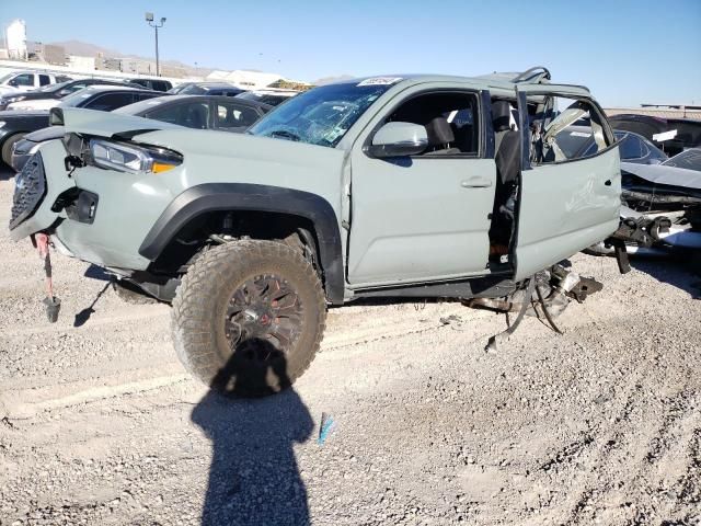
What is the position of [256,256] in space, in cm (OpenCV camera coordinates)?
(-53, -3, 307)

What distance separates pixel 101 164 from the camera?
2.88 metres

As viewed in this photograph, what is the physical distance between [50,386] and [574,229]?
403 cm

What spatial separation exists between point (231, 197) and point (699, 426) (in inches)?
119

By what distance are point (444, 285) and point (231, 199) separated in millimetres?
1822

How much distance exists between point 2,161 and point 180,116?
4057 millimetres

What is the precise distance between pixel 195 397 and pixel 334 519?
1310 millimetres

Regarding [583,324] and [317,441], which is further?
[583,324]

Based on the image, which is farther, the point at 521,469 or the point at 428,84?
the point at 428,84

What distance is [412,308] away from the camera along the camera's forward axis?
4.93 m

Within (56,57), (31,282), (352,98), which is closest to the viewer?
(352,98)

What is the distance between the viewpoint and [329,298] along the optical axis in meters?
3.42

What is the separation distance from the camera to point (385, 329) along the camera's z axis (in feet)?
14.7

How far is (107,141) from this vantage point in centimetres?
291

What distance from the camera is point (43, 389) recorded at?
10.5 feet

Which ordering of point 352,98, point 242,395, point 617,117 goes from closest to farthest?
point 242,395
point 352,98
point 617,117

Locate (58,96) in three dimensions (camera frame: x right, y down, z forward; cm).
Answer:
(-735, -418, 1358)

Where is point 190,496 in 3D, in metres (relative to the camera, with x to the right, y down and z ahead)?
(-0.72, 1.04, 2.41)

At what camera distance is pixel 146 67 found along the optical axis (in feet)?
159

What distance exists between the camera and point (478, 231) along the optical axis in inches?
152

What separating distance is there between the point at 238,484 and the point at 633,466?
2023mm

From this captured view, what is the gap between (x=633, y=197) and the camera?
6.58 meters

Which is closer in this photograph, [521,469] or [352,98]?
[521,469]
